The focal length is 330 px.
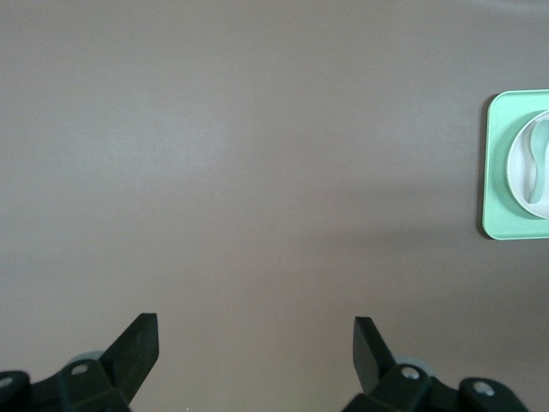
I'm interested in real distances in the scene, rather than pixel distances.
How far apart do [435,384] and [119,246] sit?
2.006 feet

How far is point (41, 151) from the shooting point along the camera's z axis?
0.59 m

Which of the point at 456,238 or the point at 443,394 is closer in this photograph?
the point at 443,394

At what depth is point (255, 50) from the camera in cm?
57.0

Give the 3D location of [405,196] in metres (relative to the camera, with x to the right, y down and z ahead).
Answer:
(0.234, -0.025, 0.605)

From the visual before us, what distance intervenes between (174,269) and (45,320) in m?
0.27

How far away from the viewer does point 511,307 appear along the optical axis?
635mm

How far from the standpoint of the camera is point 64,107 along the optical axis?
57.9cm

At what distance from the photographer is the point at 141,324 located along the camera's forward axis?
0.14m

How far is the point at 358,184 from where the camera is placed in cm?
60.2

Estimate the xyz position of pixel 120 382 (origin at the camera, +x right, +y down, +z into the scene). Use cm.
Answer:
(-5.5, 6.1, 11.6)

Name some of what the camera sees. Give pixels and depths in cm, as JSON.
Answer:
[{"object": "plate", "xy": [525, 180], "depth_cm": 58.7}]

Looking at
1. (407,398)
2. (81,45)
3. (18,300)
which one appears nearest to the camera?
(407,398)

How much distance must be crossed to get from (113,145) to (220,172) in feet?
0.64

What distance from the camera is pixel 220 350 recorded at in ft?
2.10

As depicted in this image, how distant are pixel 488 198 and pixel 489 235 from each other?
7.0cm

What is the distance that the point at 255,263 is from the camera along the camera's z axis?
619 mm

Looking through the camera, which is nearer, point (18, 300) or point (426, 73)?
point (426, 73)
